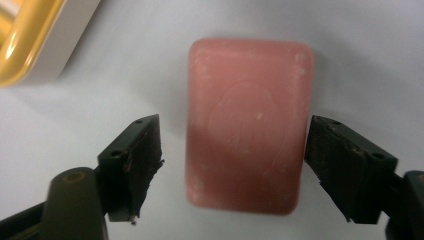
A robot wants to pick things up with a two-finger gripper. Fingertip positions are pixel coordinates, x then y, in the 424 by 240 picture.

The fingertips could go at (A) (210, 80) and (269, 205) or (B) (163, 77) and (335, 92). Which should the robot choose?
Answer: B

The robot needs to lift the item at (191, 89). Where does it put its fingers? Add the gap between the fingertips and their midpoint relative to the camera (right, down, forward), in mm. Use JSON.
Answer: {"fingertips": [[173, 119], [318, 127]], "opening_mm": 76, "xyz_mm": [17, 2, 114]}

